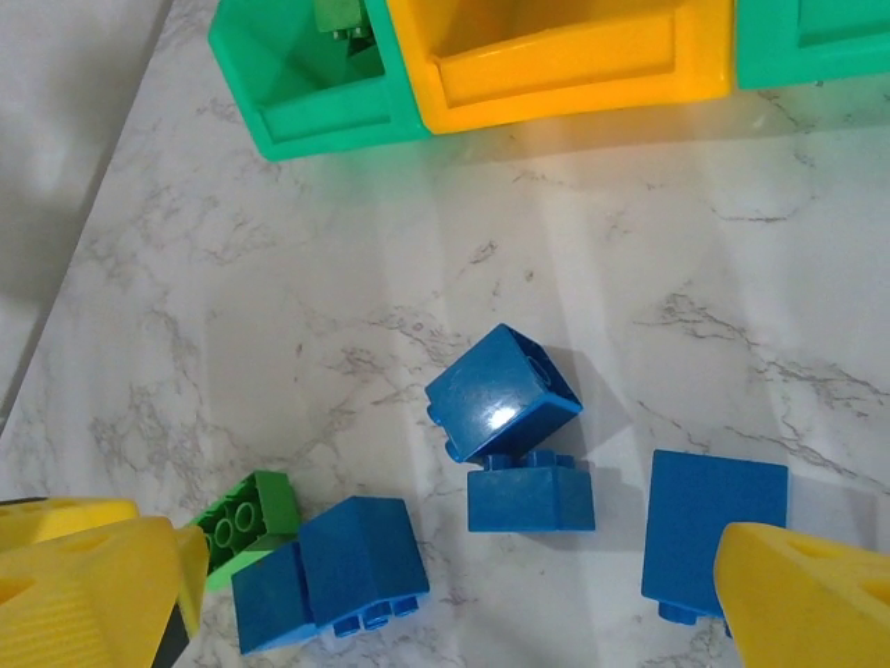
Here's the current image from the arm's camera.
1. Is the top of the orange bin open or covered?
The top of the orange bin is open.
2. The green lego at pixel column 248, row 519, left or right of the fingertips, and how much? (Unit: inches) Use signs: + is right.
-3.7
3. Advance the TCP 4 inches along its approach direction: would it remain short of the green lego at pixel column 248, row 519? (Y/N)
Y
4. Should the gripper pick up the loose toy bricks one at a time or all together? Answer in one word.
Individually
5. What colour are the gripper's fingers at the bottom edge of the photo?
The gripper's fingers are yellow.
